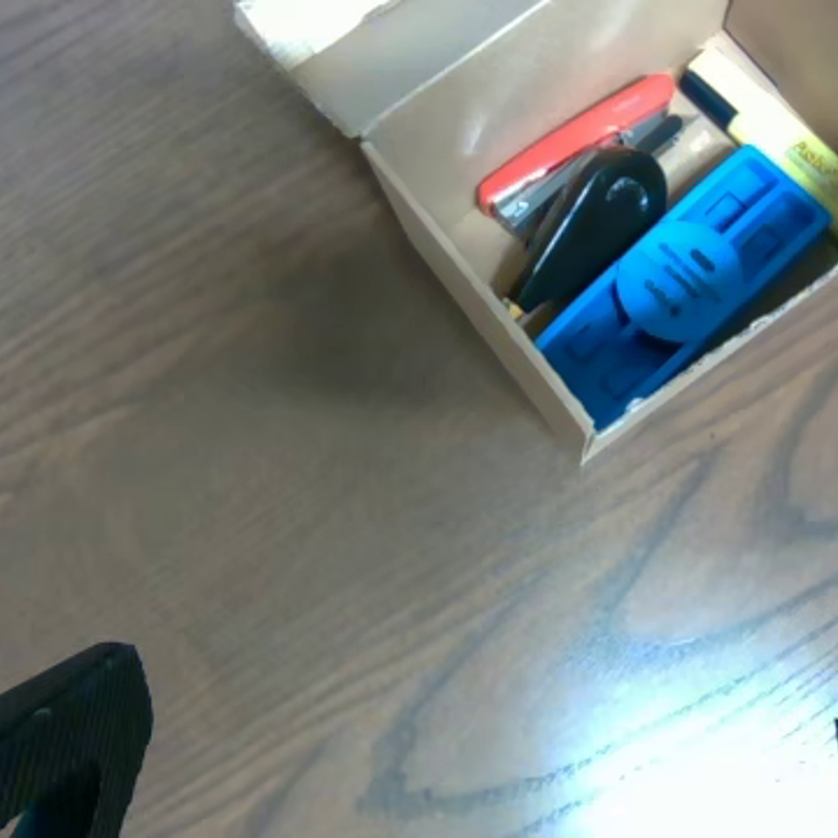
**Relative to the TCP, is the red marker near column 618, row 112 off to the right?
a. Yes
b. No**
a.

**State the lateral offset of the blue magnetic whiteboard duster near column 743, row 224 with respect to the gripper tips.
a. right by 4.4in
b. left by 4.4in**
a.

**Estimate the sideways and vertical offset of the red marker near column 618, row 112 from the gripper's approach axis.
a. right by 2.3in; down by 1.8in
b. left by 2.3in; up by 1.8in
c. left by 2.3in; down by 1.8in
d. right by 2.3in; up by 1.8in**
d.

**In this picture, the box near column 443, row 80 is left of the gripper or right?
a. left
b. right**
a.

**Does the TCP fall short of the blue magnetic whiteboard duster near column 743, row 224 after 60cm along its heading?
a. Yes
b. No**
b.

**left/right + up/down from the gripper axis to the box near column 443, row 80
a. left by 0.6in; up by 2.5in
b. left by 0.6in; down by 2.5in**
a.

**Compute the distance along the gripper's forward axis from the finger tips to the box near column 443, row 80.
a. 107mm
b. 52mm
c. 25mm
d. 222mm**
d.

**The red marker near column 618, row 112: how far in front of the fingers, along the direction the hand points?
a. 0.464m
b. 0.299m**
b.

